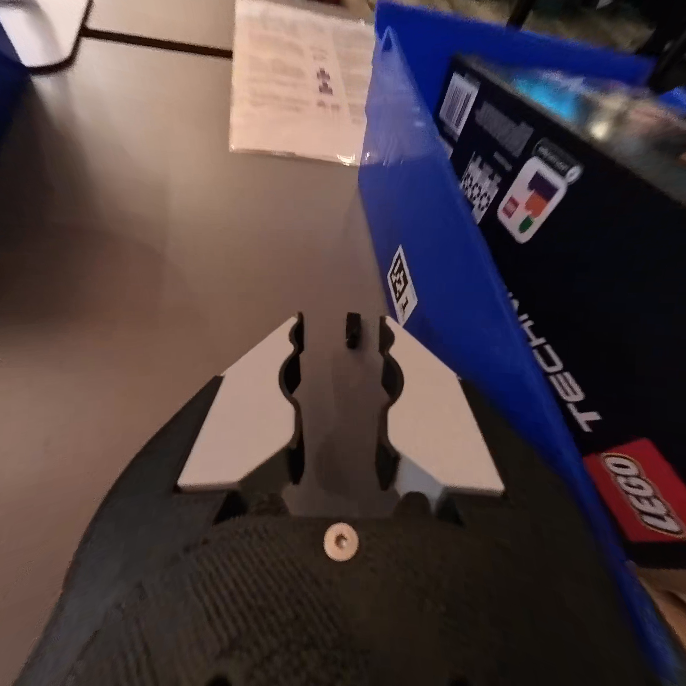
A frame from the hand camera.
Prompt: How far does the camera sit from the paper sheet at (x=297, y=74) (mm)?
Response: 300

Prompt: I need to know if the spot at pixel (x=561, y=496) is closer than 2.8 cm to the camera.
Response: nope

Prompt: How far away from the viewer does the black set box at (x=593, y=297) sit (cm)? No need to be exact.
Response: 11

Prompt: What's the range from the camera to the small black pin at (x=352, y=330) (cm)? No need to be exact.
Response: 18

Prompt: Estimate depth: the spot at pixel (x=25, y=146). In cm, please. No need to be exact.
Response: 20

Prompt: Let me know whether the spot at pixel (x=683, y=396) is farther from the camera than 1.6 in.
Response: yep

